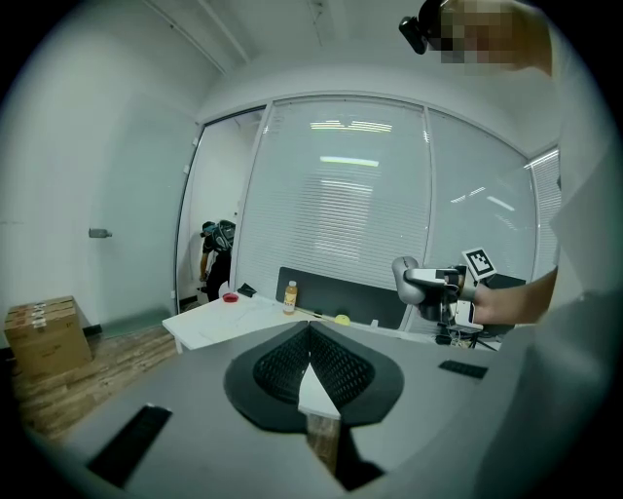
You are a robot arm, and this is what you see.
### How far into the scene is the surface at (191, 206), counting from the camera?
Approx. 1485 mm.

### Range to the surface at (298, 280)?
Approx. 867 mm.

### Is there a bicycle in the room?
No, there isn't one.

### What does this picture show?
A fisheye view of an office-like room with a gripper in the foreground, a white table, glass partitions with blinds, a cardboard box and a person near a doorway.

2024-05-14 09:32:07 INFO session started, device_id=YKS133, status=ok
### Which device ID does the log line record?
The log line records the device ID YKS133.

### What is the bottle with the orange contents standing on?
The white table

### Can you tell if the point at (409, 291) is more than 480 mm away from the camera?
Nope.

